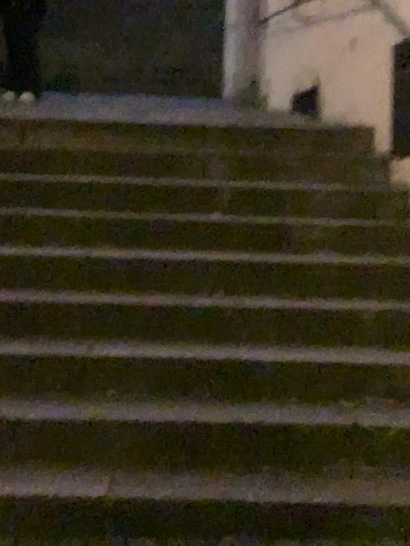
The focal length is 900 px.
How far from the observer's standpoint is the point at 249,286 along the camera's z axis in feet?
13.2

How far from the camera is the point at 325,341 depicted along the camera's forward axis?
375 cm

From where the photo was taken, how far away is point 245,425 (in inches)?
130

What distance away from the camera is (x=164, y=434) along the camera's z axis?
3294mm

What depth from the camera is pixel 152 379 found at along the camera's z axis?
3.55 metres

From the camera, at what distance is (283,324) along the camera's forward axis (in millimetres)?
3770

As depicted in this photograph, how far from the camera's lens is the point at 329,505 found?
9.82 ft

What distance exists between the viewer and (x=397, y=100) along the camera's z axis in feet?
15.4

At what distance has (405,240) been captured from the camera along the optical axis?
173 inches
